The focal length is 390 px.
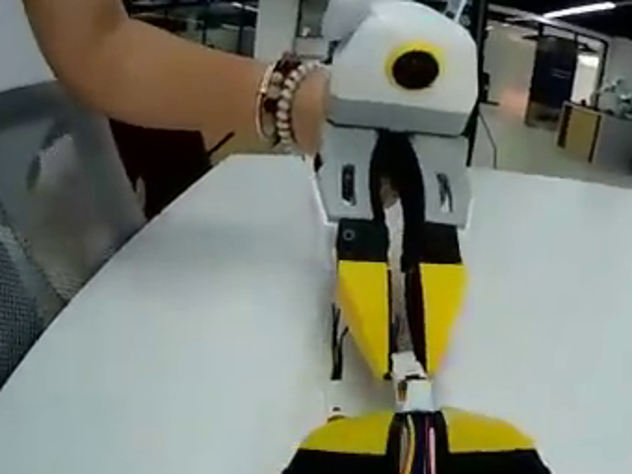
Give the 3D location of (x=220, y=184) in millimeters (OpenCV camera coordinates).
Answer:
(-126, -66, 498)

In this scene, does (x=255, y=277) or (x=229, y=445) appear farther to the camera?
(x=255, y=277)

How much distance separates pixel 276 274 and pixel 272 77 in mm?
147

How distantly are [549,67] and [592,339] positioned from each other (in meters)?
5.974

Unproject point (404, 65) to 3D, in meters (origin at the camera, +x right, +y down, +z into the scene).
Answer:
(0.039, -0.082, 0.172)

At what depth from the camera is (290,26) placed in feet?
17.557

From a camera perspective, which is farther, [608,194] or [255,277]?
[608,194]

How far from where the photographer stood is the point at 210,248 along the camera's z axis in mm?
344

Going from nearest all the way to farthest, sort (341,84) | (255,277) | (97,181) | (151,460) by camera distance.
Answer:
(151,460) → (341,84) → (255,277) → (97,181)

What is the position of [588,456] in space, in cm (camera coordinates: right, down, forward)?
(12.7, 11.1, 13.6)

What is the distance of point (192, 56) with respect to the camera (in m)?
0.277

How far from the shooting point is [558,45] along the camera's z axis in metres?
4.466

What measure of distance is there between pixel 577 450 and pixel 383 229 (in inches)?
5.86

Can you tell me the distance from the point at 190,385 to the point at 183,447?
0.134 feet

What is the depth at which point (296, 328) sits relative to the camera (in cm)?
24.6

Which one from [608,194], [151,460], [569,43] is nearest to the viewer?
[151,460]

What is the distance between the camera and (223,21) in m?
5.442

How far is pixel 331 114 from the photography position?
7.99 inches

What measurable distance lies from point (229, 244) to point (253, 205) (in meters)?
0.096

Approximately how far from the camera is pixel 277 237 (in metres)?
0.364

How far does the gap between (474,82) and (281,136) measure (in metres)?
0.141

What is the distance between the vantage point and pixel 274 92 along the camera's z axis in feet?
0.858

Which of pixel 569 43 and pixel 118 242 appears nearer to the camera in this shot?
pixel 118 242
